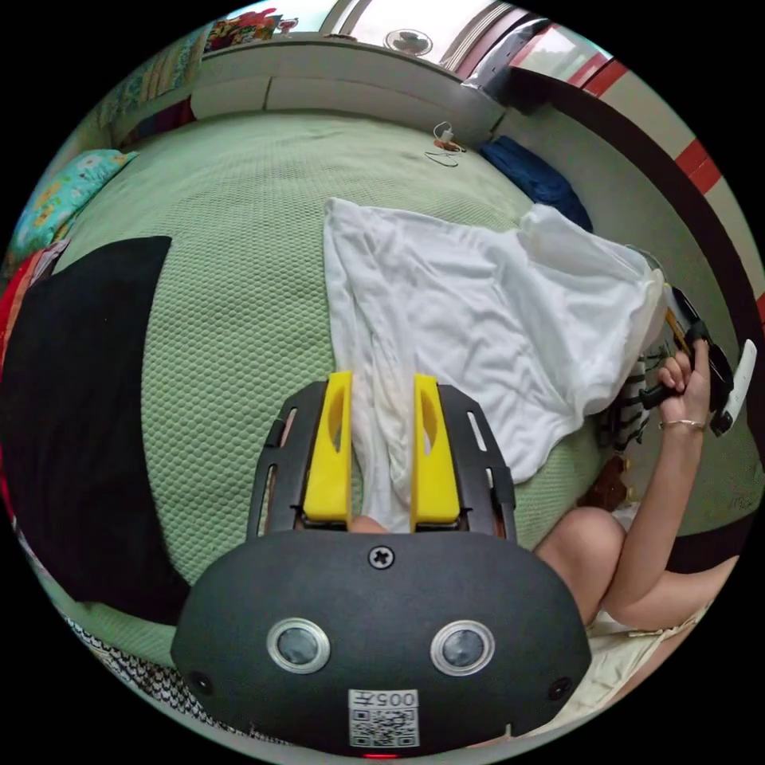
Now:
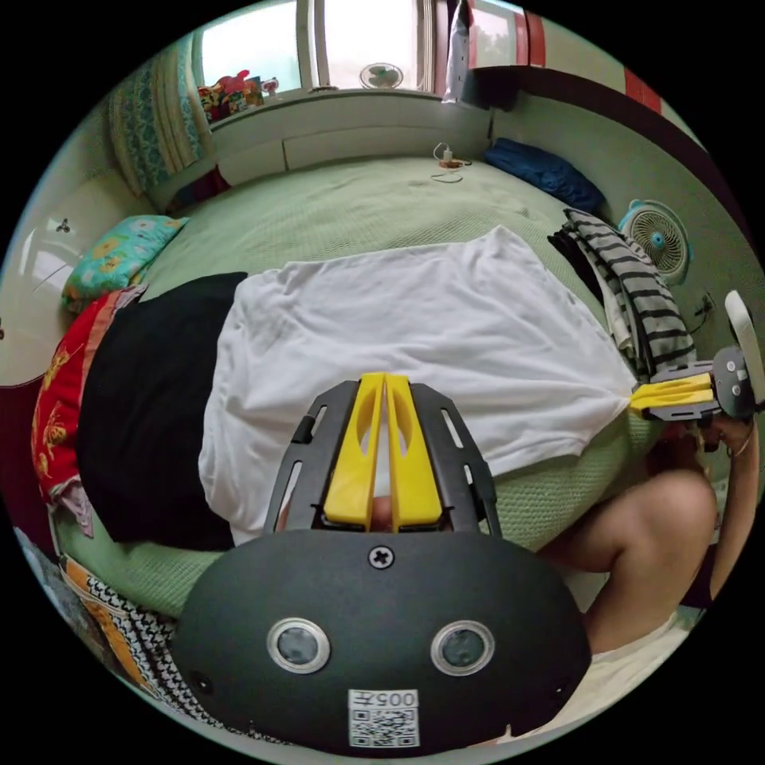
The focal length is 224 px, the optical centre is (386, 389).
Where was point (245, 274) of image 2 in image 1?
[169, 240]
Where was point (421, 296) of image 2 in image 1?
[409, 316]
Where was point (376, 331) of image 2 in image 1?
[347, 366]
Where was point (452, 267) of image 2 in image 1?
[447, 278]
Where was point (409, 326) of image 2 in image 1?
[391, 362]
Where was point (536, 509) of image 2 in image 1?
hidden
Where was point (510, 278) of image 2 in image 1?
[508, 308]
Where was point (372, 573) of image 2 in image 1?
on the gripper
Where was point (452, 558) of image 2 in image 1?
on the gripper
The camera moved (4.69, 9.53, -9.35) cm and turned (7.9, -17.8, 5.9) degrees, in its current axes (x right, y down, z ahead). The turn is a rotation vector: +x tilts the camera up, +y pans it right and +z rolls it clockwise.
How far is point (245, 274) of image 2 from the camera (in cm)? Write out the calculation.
In image 1: (169, 240)
Lens distortion: too large to triangulate
Depth by eye ≈ 38.7 cm
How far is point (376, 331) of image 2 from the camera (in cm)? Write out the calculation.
In image 1: (347, 366)
Lens distortion: small
Without the rotation = (347, 366) rotated by (-7.9, 17.8, -5.9) degrees = (417, 398)
Shift in y = 398 - 331 = 67 px
Pixels from centre = 398 - 389 = 9 px
Depth = (focal length * move down - pixels from centre * move ahead) / shift = (224 * 9.53 - 9 * (-9.35)) / 67 = (2134.72 - (-84.15)) / 67 = 2218.87 / 67 = 33.1 cm
